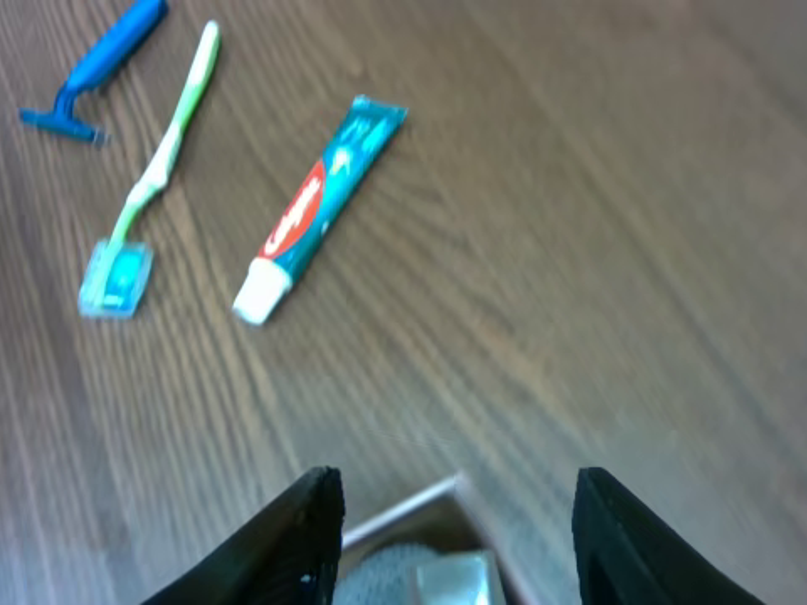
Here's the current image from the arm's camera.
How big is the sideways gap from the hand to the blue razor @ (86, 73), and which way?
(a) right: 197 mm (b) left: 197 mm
(b)
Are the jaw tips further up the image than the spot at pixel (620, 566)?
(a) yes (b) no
(a)
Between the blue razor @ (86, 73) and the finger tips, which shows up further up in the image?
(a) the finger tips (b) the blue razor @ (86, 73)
(b)
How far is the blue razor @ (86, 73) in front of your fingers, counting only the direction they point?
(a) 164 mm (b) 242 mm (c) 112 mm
(b)
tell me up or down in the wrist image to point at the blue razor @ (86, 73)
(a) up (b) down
(a)
